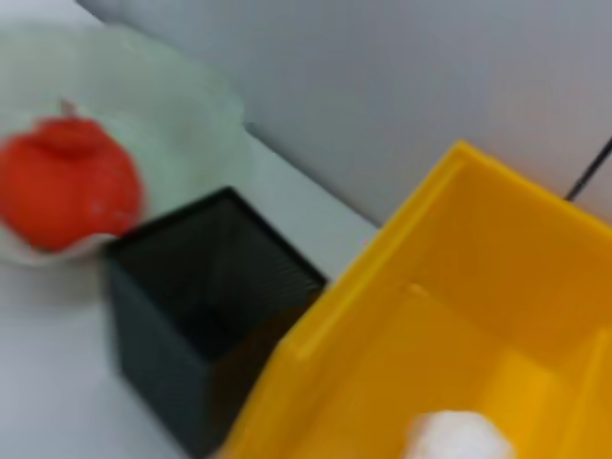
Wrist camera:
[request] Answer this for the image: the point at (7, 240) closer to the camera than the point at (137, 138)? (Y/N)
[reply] Y
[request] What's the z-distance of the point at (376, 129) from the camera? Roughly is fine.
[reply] 0.41m
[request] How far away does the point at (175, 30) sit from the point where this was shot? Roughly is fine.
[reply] 0.49m
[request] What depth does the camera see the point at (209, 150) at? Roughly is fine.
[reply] 0.43m
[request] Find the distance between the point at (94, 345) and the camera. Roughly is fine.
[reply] 0.33m
